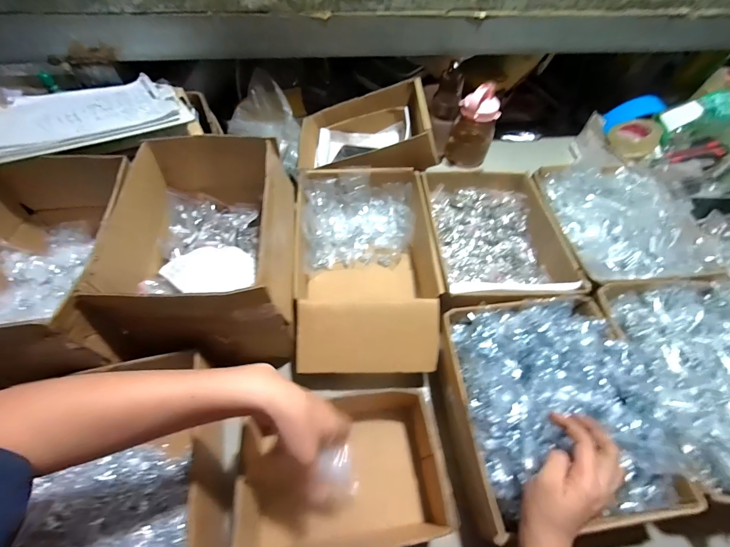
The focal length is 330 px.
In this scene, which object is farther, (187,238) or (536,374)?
(187,238)

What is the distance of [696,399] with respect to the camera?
1.499ft

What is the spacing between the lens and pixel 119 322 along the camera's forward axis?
1.518ft

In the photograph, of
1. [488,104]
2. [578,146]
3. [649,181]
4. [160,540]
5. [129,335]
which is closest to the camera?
[160,540]

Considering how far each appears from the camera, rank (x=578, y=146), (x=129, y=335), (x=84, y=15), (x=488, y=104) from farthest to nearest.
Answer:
(x=578, y=146), (x=488, y=104), (x=84, y=15), (x=129, y=335)

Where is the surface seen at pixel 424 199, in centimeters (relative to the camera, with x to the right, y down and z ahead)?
(12.0, -14.8, 66.6)

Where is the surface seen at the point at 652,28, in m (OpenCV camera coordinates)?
(0.664, -0.566, 0.763)

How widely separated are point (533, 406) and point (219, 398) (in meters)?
0.389

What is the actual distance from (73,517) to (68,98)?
27.87 inches

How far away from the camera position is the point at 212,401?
30.7 centimetres

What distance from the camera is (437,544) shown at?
0.473 metres

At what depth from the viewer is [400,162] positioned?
0.713 m

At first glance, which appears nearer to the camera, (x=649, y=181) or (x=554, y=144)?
(x=649, y=181)

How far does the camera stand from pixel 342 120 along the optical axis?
2.744ft

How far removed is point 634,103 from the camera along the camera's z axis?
2.988 feet

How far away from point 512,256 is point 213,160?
2.068 ft

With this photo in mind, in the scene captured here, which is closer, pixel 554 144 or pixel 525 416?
pixel 525 416

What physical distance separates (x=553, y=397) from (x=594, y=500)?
0.119 m

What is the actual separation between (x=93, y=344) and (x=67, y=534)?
227 mm

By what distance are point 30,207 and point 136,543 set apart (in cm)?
58.8

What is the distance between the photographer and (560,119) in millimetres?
1034

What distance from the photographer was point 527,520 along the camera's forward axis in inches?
13.81

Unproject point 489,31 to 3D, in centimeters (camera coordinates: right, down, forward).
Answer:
(26.7, -52.0, 71.2)
